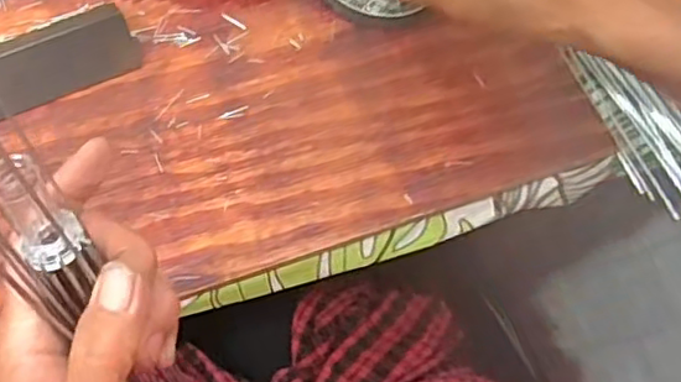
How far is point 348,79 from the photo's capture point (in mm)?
442

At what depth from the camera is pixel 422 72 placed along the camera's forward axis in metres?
0.45

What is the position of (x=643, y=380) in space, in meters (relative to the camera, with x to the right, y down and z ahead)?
(0.332, 0.209, 0.929)

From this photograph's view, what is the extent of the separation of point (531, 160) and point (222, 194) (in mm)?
184

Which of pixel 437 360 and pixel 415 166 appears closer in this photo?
pixel 415 166

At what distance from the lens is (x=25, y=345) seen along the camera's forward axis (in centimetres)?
24.4

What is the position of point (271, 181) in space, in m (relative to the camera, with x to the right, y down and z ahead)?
(-0.042, -0.006, 0.416)

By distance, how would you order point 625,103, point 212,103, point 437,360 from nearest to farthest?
point 212,103, point 625,103, point 437,360

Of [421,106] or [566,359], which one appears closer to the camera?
[421,106]

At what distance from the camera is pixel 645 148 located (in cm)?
46.2

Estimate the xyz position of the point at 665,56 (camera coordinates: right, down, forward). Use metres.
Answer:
(0.139, -0.062, 0.342)

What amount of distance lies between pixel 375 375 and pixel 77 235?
0.34 metres

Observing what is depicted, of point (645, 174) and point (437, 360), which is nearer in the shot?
point (645, 174)

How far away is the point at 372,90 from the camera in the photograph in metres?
0.44

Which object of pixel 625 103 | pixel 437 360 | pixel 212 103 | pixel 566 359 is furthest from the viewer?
pixel 566 359

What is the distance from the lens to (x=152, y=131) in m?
0.41

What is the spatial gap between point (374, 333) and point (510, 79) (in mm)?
219

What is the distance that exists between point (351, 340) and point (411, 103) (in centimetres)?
19.6

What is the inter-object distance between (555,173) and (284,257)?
168 millimetres

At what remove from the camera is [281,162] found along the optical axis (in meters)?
0.42

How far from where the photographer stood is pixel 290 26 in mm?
450

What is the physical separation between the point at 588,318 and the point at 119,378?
33.77 inches

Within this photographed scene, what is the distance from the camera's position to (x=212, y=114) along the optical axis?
0.42 meters
